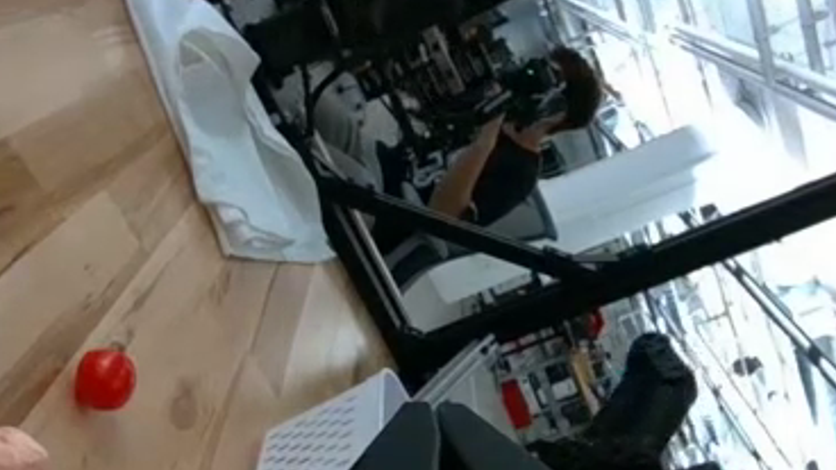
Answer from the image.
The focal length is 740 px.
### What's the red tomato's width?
Roughly 0.9 inches.

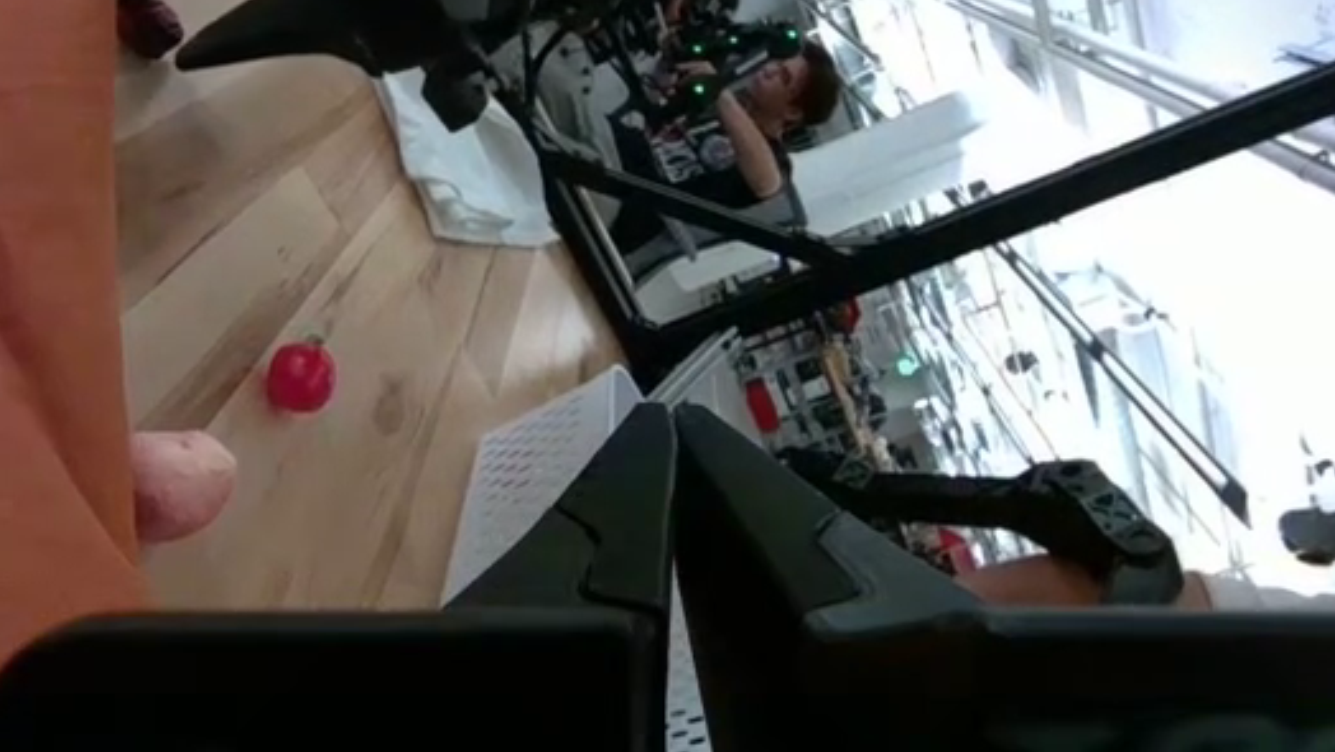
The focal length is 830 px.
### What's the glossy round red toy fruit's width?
Roughly 0.9 inches.

